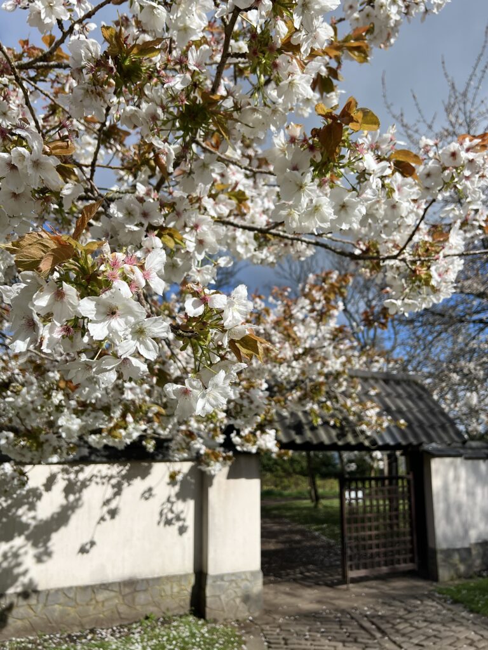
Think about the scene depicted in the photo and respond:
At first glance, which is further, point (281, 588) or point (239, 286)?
point (281, 588)

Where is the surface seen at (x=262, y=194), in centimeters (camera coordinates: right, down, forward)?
(17, -116, 443)

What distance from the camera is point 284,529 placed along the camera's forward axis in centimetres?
1136

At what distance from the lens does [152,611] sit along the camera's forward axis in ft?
16.6

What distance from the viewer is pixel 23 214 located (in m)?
1.92

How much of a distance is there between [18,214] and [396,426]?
20.3 feet

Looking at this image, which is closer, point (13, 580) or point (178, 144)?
point (178, 144)

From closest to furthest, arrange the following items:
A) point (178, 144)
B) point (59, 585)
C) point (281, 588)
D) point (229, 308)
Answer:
point (229, 308) < point (178, 144) < point (59, 585) < point (281, 588)

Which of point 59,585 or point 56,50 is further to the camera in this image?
point 59,585

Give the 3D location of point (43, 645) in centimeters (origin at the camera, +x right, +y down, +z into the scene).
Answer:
(-171, 275, 426)

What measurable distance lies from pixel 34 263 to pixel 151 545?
4618 mm

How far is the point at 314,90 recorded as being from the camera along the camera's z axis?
277 centimetres

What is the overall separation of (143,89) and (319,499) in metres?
15.2

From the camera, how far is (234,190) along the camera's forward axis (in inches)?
138

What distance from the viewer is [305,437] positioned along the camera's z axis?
247 inches

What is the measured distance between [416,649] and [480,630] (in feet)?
3.00

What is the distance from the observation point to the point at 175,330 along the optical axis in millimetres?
1673

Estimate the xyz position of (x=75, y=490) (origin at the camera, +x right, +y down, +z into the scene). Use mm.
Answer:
(-1691, 1666, 4992)

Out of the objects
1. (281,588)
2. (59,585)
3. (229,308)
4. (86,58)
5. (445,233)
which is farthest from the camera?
(281,588)

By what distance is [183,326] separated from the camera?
167 cm

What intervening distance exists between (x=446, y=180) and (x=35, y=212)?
2.01 meters

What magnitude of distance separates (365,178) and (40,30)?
1643mm

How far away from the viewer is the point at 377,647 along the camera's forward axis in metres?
4.55
